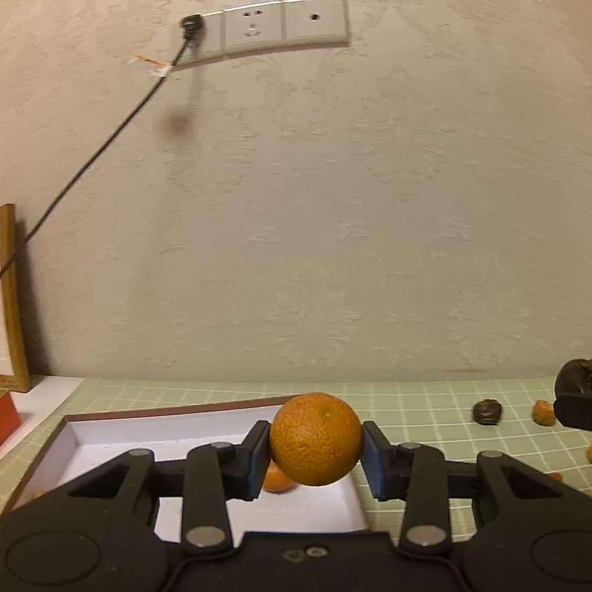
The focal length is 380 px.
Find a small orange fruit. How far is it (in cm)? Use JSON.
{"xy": [316, 438], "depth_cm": 13.3}
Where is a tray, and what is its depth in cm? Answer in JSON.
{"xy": [82, 443], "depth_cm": 40.0}
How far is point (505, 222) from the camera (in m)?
0.467
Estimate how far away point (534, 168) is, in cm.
43.3
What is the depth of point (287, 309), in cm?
53.9
